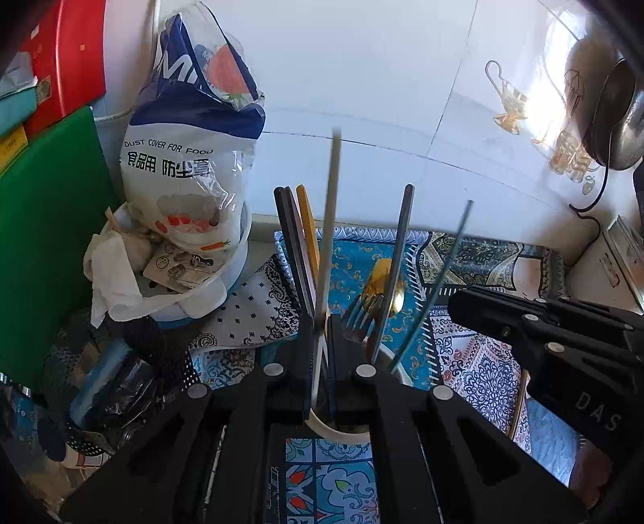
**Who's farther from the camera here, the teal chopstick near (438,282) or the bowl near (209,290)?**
The teal chopstick, it's more distant.

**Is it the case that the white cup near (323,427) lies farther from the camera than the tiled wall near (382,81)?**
no

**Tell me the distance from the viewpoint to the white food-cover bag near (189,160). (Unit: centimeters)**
Maybe 16.1 centimeters.

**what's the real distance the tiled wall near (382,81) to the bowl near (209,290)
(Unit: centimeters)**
Around 26.9 centimeters, point to point.

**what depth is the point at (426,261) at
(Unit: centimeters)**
Somewhere near 39.3 centimeters.

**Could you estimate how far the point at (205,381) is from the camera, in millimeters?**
Roughly 232 millimeters.

